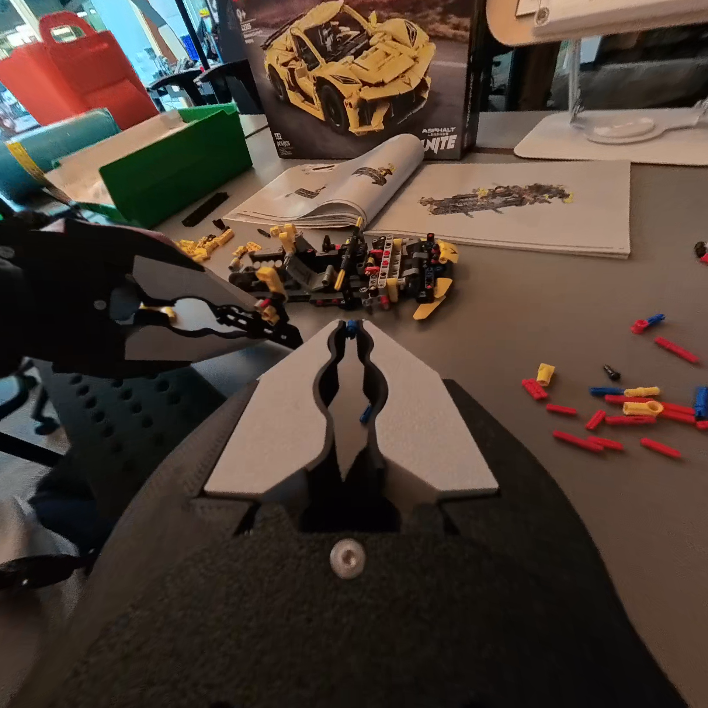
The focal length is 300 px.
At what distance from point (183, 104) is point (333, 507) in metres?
4.82

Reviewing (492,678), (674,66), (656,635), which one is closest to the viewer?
(492,678)

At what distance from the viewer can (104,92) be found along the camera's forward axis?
3.410 feet

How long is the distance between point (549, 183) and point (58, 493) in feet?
2.08

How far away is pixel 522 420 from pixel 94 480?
28.4 cm

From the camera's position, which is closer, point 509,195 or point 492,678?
point 492,678

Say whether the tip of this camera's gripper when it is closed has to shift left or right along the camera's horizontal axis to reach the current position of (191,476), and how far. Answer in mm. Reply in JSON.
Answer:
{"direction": "left", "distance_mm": 36}

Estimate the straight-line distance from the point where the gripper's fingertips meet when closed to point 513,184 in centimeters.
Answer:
35.2

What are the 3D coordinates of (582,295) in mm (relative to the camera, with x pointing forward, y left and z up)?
(242, -186, 48)

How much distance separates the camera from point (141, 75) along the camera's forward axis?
382.0cm

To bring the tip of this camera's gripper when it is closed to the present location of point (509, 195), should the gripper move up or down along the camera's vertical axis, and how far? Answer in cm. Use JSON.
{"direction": "up", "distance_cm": 17.4}

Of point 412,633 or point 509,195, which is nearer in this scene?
point 412,633

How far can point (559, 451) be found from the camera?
17.4 centimetres

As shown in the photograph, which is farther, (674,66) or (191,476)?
(674,66)

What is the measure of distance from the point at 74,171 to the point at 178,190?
8.16 inches

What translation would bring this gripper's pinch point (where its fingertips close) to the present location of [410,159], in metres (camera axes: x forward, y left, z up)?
(0.265, -0.081, 0.258)

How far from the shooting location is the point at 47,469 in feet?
3.56

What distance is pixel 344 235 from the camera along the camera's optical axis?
376 mm

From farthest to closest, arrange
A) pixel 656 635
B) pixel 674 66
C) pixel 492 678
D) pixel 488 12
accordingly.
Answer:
pixel 674 66 → pixel 488 12 → pixel 656 635 → pixel 492 678

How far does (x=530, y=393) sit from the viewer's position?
0.651 feet

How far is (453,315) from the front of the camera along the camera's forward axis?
0.840ft

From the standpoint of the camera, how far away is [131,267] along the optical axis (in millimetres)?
183

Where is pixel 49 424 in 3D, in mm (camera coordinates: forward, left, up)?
(1196, 1224, -284)

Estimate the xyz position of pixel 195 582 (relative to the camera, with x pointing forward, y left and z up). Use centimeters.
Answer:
(4.7, 2.5, -3.6)

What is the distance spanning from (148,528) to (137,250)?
0.604ft

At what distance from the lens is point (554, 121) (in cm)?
45.7

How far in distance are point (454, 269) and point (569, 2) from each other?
0.946 feet
